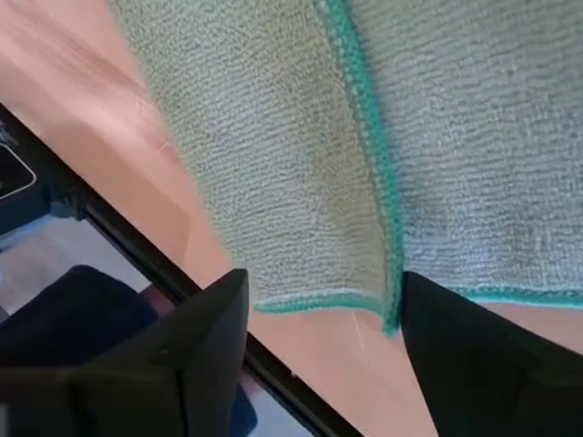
**How far would I have to move to get from the surface at <282, 137> to the surface at <88, 155> in a straight line?**
143 mm

**Please tell me the depth of the surface at <366, 35> as seen from the camera.**
98 mm

**How far off is the surface at <292, 420> from whoever took this picture?**
214 mm

**Find the difference in distance from the camera, the surface at <182, 245> versus the surface at <282, 137>.**
76 mm

**Less than 400 mm from the camera: is that where the surface at <88, 155> is?**
yes

**Determine whether the surface at <486, 197> or the surface at <367, 272> is closer to the camera.**
the surface at <486, 197>

**Distance from the surface at <182, 245> to the surface at <366, 35>?**
142 mm

